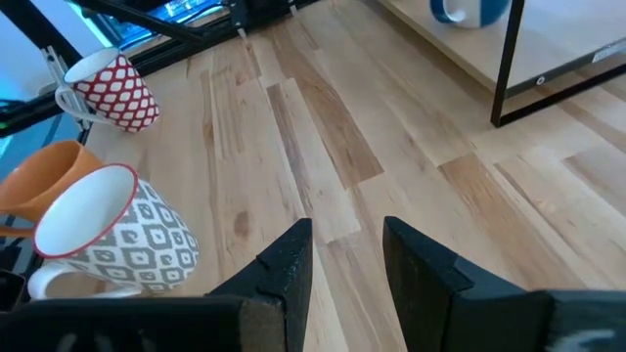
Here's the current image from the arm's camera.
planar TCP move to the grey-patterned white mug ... left by 156 mm, down by 59 mm
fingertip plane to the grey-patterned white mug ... 97 mm
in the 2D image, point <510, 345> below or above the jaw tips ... below
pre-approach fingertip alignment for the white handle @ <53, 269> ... left by 198 mm, down by 83 mm
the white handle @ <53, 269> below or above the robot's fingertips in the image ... below
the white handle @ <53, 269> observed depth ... 221 mm
